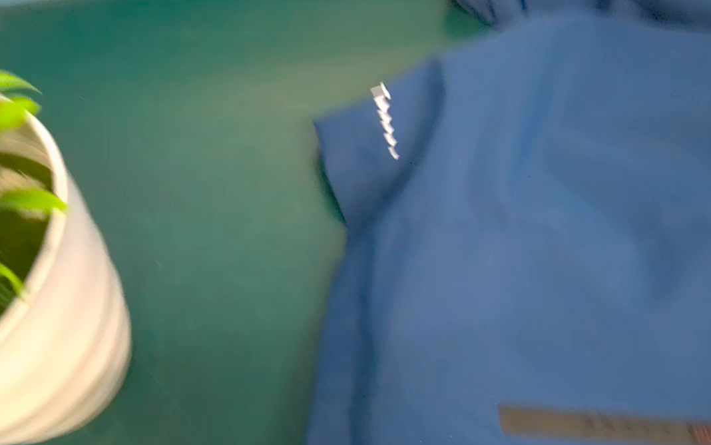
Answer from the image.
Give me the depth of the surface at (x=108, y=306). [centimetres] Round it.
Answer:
16 cm.
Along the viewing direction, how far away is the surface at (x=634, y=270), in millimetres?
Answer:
242 mm.
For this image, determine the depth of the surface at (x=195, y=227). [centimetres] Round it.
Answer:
26 cm.
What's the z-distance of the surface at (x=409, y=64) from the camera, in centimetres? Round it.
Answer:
34 cm.
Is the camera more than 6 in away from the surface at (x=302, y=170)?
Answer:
Yep.
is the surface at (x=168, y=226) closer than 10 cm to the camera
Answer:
Nope.
